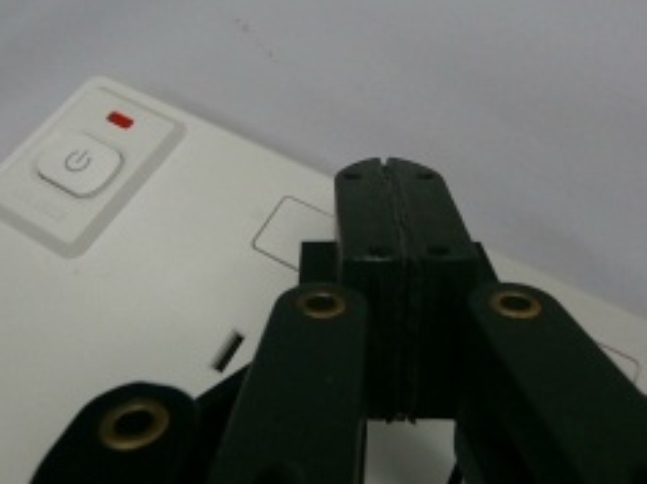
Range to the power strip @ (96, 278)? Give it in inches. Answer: about 4.5 inches
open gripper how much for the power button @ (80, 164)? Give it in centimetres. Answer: about 1.3 centimetres
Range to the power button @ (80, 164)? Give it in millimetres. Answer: about 128 millimetres
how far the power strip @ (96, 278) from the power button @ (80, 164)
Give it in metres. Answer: about 0.027 metres
